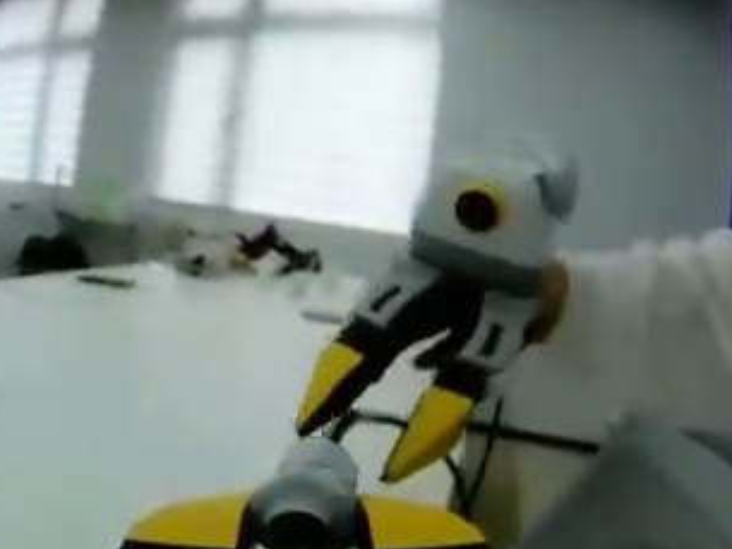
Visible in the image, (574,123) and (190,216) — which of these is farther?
(190,216)

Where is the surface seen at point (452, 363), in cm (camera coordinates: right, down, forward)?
(4.1, 4.1, 23.3)

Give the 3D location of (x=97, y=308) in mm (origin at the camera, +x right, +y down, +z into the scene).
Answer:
(-618, 80, 1058)

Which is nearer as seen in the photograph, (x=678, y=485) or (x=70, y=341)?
(x=678, y=485)

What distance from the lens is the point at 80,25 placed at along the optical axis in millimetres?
2659

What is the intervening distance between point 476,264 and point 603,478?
0.15 metres

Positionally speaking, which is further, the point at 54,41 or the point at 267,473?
the point at 54,41

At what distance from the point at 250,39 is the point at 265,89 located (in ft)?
1.01

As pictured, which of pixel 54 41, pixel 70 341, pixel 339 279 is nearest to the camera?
pixel 70 341

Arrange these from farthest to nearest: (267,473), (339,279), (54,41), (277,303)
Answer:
(54,41) → (339,279) → (277,303) → (267,473)

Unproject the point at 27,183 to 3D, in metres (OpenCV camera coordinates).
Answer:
(-2.277, -0.628, 2.861)

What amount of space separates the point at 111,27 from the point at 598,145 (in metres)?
2.85

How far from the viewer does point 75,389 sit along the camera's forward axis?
2.051 ft

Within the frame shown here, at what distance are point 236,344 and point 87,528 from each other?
25.62 inches

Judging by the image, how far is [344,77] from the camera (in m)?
2.37

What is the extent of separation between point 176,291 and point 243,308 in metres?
0.22

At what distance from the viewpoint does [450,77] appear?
2.23m

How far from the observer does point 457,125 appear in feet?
7.40

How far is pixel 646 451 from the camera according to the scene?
243mm

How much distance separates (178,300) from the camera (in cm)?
127.8

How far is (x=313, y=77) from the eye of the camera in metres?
2.40

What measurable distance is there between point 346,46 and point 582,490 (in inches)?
95.72

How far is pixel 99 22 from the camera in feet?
8.61
